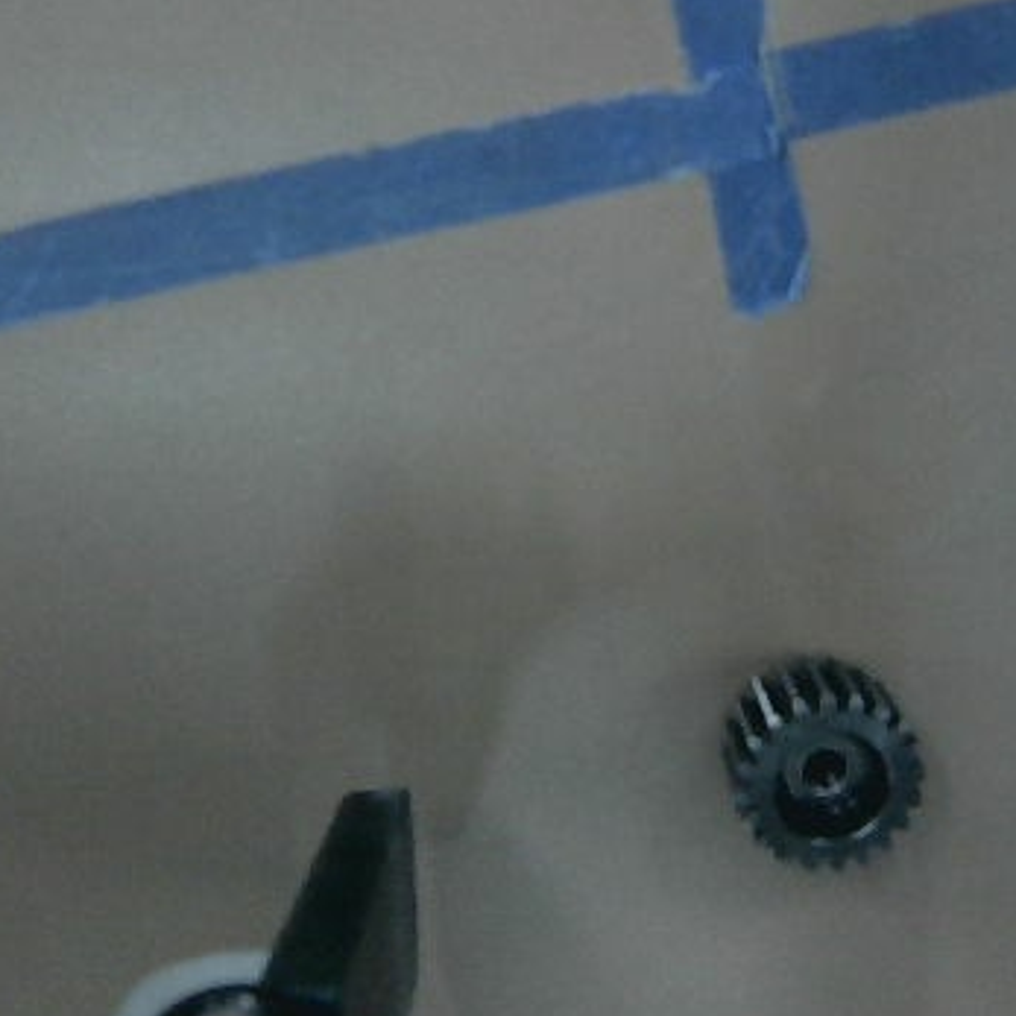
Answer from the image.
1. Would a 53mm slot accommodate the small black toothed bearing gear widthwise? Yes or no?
Yes
